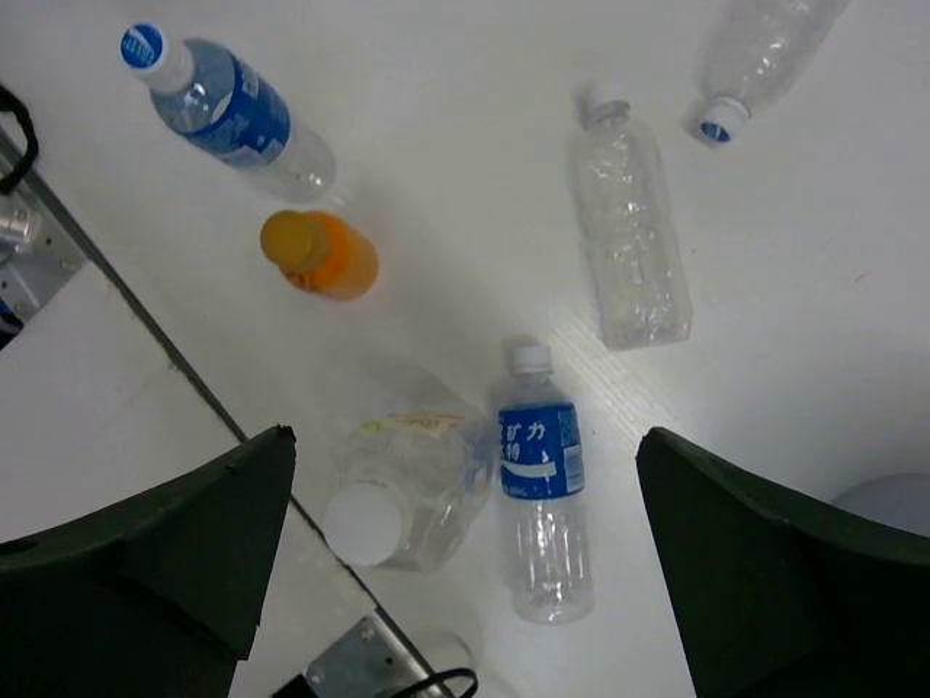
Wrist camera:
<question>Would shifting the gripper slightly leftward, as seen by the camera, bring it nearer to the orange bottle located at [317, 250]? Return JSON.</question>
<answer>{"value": "yes"}</answer>
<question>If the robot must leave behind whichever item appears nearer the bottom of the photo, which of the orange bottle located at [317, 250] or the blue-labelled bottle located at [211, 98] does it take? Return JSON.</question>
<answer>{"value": "the blue-labelled bottle"}</answer>
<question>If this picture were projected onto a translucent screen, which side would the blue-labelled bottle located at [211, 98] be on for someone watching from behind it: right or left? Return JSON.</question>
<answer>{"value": "right"}</answer>
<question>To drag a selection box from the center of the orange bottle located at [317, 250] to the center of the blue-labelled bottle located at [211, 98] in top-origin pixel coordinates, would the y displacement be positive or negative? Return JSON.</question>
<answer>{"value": "negative"}</answer>
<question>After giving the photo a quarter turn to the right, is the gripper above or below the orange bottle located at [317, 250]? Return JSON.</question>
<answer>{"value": "below"}</answer>
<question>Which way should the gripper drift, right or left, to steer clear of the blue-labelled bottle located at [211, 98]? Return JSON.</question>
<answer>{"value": "right"}</answer>
